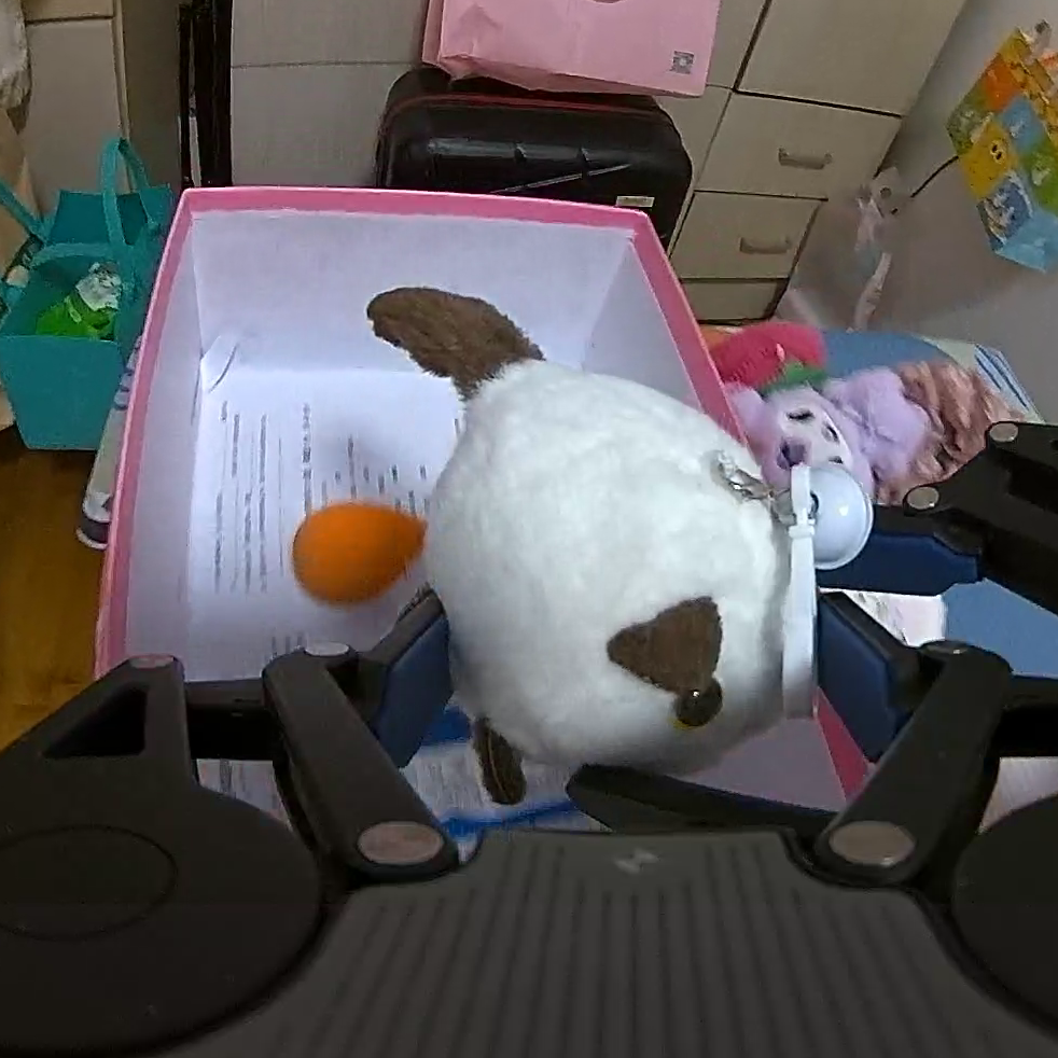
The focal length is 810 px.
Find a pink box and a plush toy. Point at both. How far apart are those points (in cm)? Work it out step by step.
Pink box: pixel (133, 448), depth: about 20.6 cm
Plush toy: pixel (612, 578), depth: about 12.5 cm
Offset across the image: about 14.5 cm
Depth offset = 20.6 - 12.5 = 8.1 cm
Total distance = sqrt(offset across the image^2 + depth offset^2) = sqrt(14.5^2 + 8.1^2) = 16.6 cm
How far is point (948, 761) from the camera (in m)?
0.071
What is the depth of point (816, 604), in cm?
13.3
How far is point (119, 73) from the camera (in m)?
0.838
